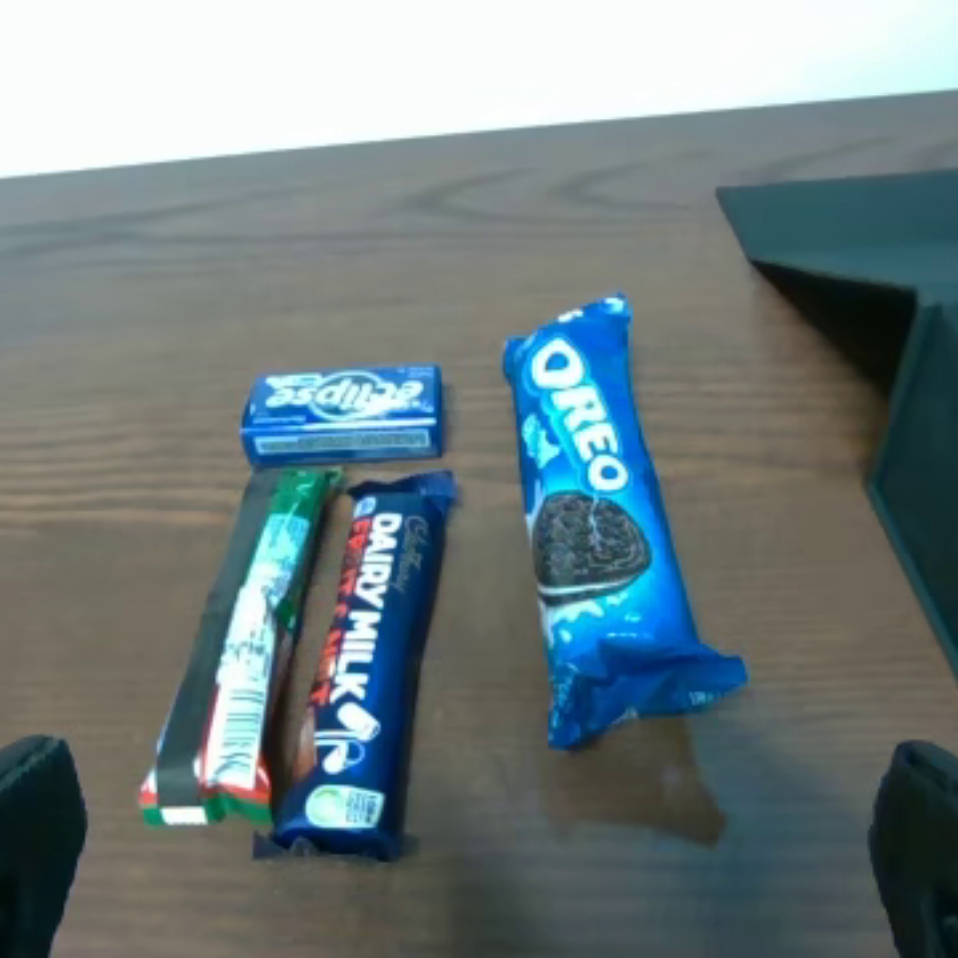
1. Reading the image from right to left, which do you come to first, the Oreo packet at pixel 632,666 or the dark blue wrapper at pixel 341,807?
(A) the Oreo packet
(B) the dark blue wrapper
(A) the Oreo packet
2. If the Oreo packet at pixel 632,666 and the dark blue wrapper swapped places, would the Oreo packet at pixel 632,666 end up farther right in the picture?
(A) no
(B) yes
(A) no
